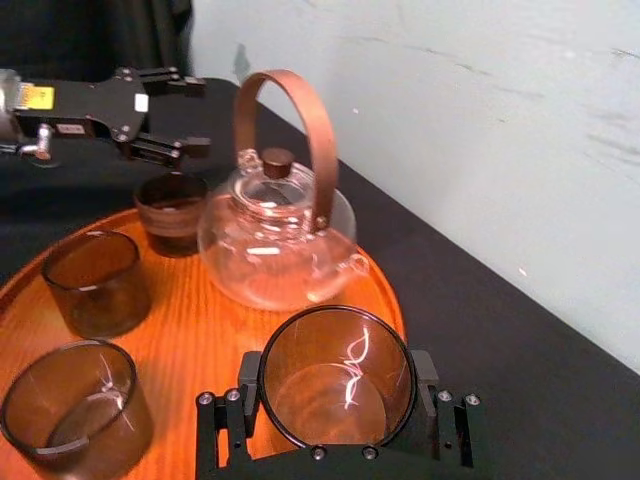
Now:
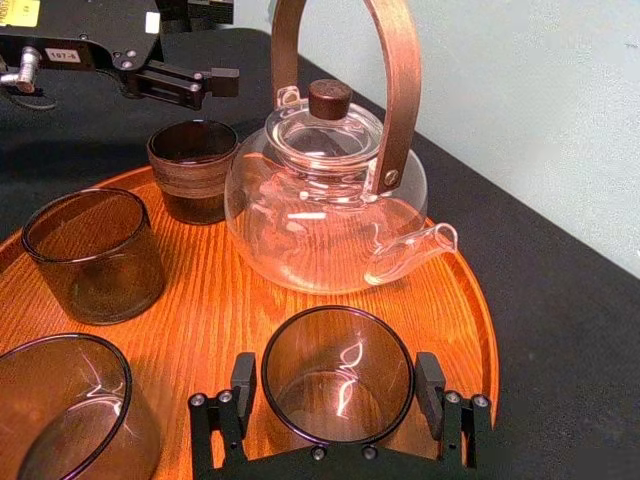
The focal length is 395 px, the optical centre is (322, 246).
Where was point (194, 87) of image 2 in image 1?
[174, 153]
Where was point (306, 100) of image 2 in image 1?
[261, 162]
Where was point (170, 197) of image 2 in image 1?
[153, 236]
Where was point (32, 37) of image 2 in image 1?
[48, 117]
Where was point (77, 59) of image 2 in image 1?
[82, 131]
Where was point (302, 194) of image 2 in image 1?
[259, 235]
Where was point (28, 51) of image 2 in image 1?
[44, 127]
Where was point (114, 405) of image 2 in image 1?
[117, 398]
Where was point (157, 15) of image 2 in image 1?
[145, 97]
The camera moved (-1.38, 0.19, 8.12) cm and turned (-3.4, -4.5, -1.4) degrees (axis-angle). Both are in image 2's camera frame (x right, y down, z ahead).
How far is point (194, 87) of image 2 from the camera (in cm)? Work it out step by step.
Match in image 1: (174, 153)
Lens distortion: small
Corrected for the turn = (174, 153) rotated by (3.4, 4.5, 1.4) degrees = (209, 127)
Disparity in y = 127 − 87 = 40 px
Pixels from centre = 127 − 246 = -119 px
Depth = (focal length × move down − pixels from centre × move ahead) ÷ disparity = (395 × 0.19 − (-119) × 8.12) ÷ 40 = (75.05 − (-966.28)) ÷ 40 = 1041.33 ÷ 40 = 26.0 cm
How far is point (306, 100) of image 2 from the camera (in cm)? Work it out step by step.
Match in image 1: (261, 162)
Lens distortion: small
Corrected for the turn = (261, 162) rotated by (3.4, 4.5, 1.4) degrees = (294, 137)
Disparity in y = 137 − 100 = 37 px
Pixels from centre = 137 − 246 = -109 px
Depth = (focal length × move down − pixels from centre × move ahead) ÷ disparity = (395 × 0.19 − (-109) × 8.12) ÷ 37 = (75.05 − (-885.08)) ÷ 37 = 960.13 ÷ 37 = 25.9 cm
